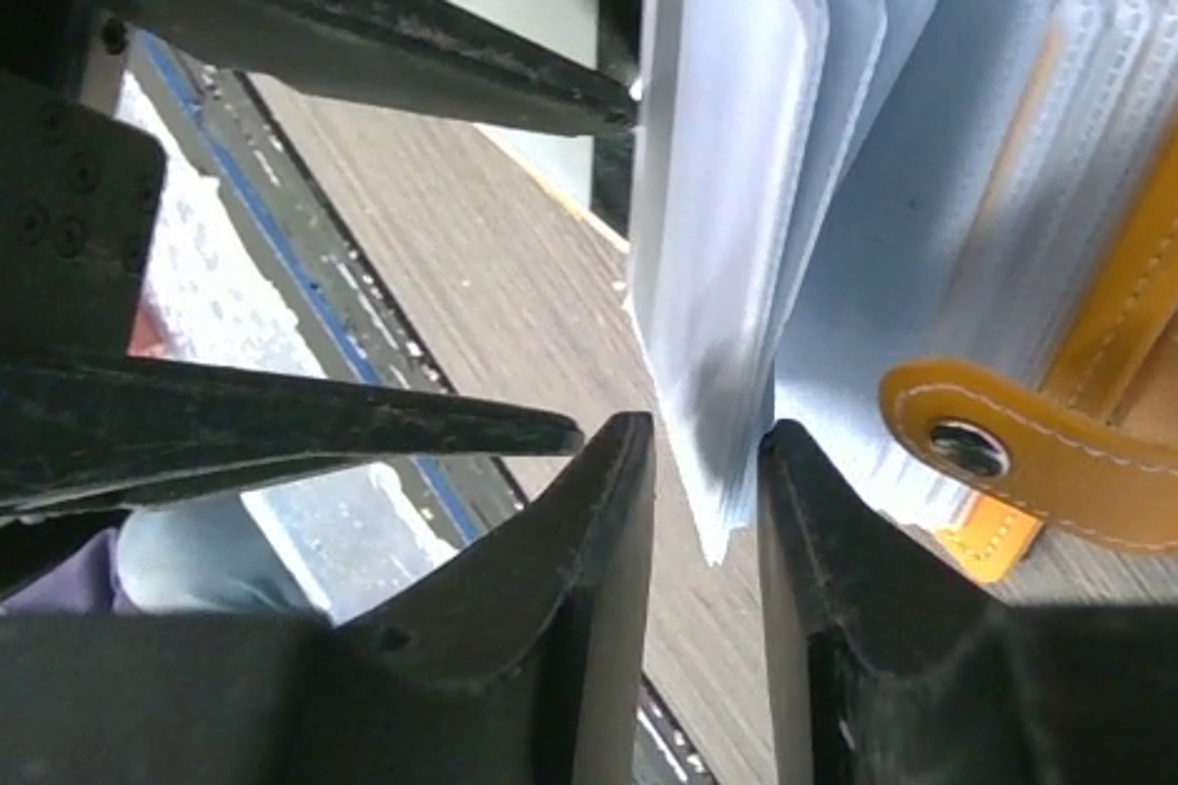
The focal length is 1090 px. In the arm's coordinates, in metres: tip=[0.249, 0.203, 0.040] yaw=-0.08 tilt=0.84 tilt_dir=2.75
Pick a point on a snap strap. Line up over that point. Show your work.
Snap strap: at (1076, 432)
Spot straight below the gripper: (699, 440)
Offset right in the picture ~ 0.046 m
Offset up in the picture ~ 0.027 m
Picture right, in the arm's axes = (cos(yaw), sin(yaw)) = (cos(-0.08), sin(-0.08)) = (0.997, -0.080)
Picture up, in the arm's axes = (-sin(yaw), cos(yaw)) = (0.080, 0.997)
Move = offset right * picture right + offset up * picture up = 0.046 * (0.997, -0.080) + 0.027 * (0.080, 0.997) = (0.048, 0.023) m
Target = tip + move = (0.249, 0.203) + (0.048, 0.023) = (0.297, 0.226) m
Distance to move = sqrt(0.048**2 + 0.023**2) = 0.053 m
Lined up to begin with (within 0.02 m)? 0.053 >= 0.02, so no
